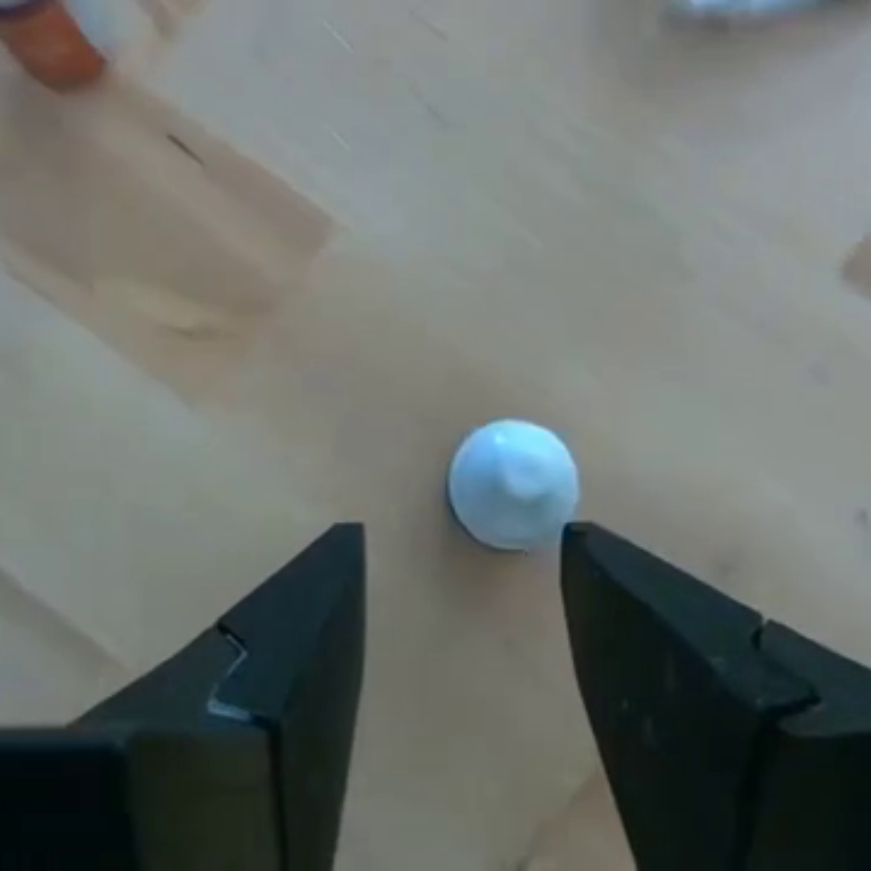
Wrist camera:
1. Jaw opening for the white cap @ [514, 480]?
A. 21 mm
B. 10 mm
A
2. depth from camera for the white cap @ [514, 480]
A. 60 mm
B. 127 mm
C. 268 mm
B
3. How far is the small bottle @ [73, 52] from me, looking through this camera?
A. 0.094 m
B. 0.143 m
B
